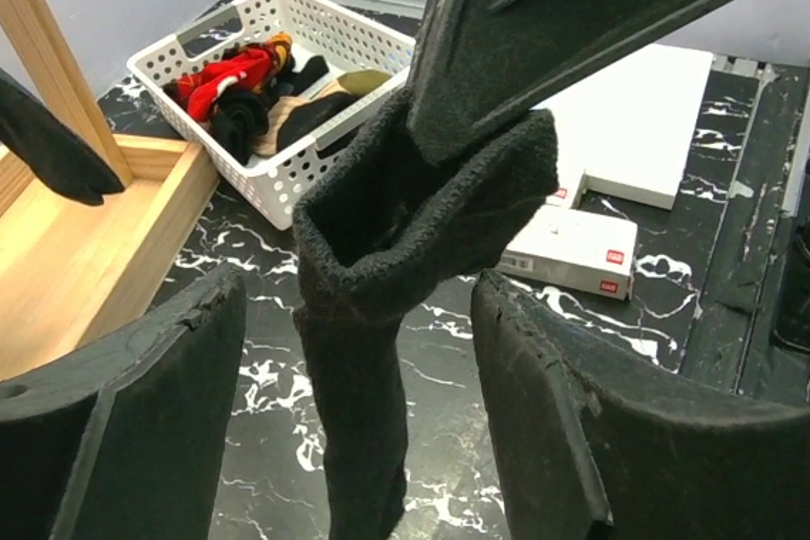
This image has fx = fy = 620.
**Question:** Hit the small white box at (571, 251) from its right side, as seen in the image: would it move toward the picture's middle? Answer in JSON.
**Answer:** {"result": "yes"}

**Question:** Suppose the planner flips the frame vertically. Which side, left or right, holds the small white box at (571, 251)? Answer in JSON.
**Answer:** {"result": "right"}

